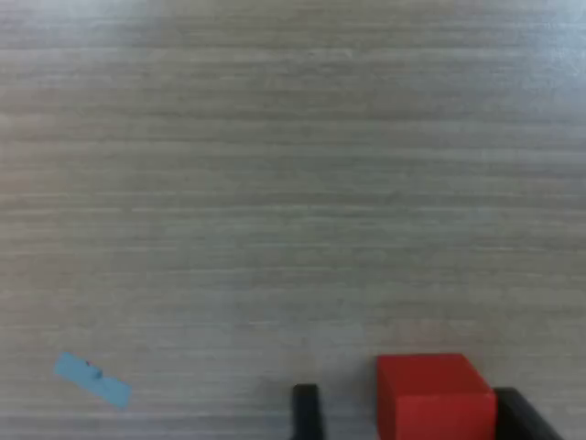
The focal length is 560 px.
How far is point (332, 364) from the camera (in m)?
0.165
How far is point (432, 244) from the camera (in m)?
0.158
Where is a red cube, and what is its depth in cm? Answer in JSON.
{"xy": [434, 398], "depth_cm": 13.9}
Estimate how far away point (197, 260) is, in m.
0.158
